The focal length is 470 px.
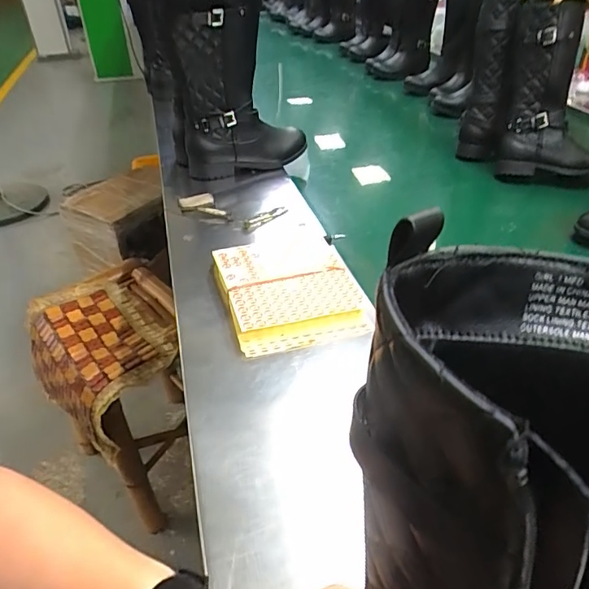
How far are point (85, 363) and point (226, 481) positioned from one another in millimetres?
570

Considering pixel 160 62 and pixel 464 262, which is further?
pixel 160 62

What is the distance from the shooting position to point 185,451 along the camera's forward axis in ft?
4.187

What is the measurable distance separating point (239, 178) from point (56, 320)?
0.473 meters

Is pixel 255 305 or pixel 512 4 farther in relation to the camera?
pixel 512 4

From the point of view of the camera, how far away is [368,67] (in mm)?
1822

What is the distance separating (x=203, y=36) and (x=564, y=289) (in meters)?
0.825

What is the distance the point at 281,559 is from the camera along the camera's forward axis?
359 millimetres

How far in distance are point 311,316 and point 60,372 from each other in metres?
0.589

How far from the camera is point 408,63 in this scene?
1.789 meters

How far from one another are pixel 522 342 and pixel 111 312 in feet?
3.164

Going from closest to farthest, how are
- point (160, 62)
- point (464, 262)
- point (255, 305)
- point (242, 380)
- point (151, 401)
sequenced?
point (464, 262) < point (242, 380) < point (255, 305) < point (160, 62) < point (151, 401)

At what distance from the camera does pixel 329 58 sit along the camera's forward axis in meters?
2.334

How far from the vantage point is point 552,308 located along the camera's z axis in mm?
161

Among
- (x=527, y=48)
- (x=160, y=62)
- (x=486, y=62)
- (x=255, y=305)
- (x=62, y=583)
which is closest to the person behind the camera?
(x=62, y=583)

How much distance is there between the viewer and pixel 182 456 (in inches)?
50.45

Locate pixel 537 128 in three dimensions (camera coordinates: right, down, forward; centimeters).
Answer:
(48.4, -33.0, 94.7)

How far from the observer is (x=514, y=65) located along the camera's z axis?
98.0 centimetres

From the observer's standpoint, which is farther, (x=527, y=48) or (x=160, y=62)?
(x=160, y=62)

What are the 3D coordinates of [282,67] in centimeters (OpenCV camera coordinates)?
(-5.4, -104.1, 217.3)

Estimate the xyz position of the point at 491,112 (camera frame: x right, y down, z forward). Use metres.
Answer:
(0.433, -0.399, 1.042)

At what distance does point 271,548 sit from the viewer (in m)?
0.365

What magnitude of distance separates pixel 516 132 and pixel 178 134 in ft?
2.228
